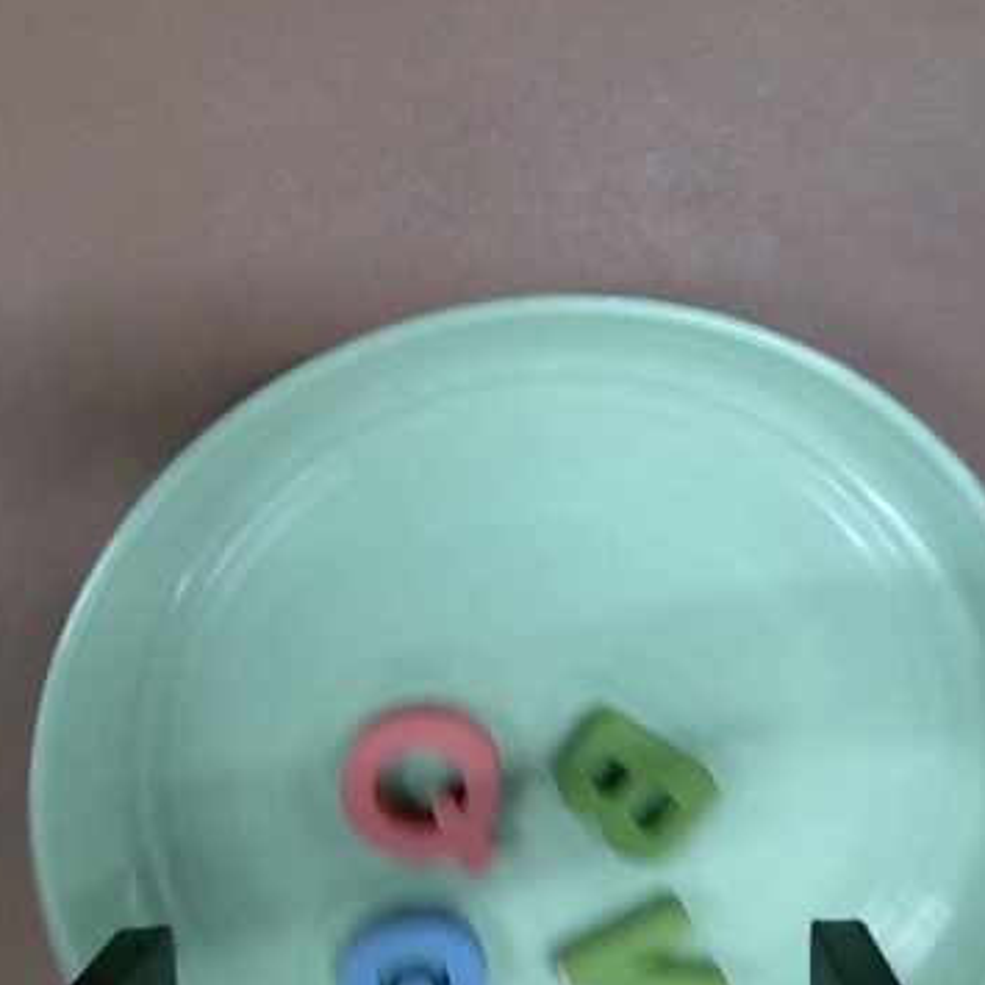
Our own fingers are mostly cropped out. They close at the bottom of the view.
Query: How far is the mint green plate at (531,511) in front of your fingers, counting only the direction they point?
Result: Estimated 0.06 m.
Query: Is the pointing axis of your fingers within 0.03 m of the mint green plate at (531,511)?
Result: No
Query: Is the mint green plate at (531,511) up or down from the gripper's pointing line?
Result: The gripper should go up.
